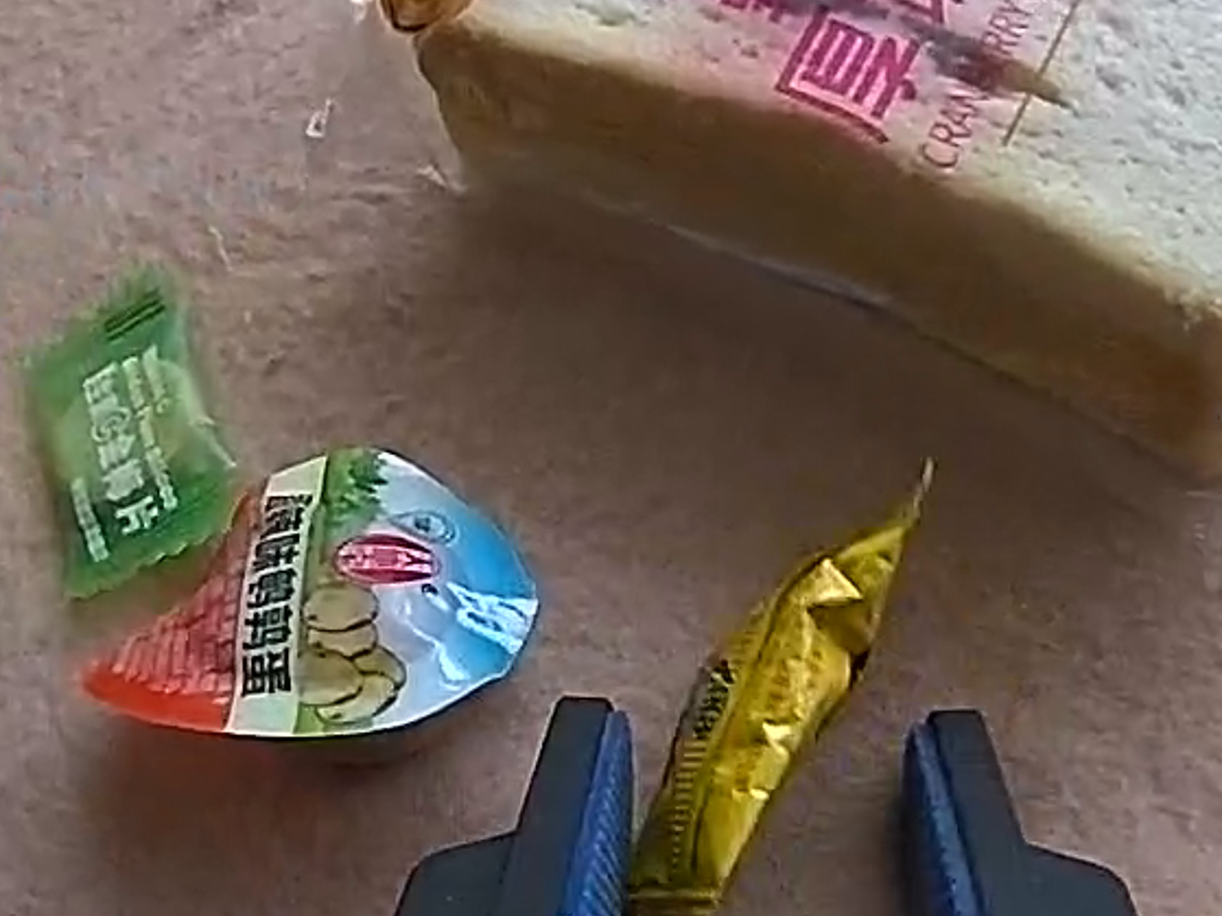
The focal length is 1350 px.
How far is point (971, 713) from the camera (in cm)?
11.9
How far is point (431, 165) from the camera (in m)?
0.174
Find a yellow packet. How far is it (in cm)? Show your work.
Position in the image: (768, 707)
Opposite edges: (709, 662), (834, 721)
Apparent size = sqrt((834 - 709)**2 + (721 - 662)**2) = 138 px
Actual size ~ 1.3 cm
Distance = focal length * actual size / apparent size = 1350 * 1.3 / 138 = 12.7 cm
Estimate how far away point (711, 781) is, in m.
0.119
